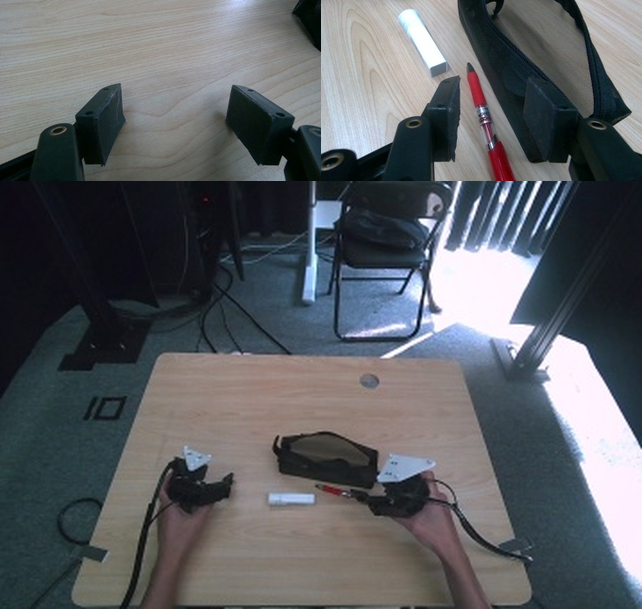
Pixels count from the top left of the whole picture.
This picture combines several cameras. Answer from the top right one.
**Question:** the white tube at (422, 42), width
In millimetres, please. No need to be exact.
**Answer:** 21 millimeters

**Question:** Which is further off, the black pencil case at (533, 53) or the white tube at (422, 42)?
**Answer:** the black pencil case

**Question:** Compute the depth of the pen at (488, 124) in camera coordinates. In millimetres, please. No need to be exact.
**Answer:** 171 millimeters

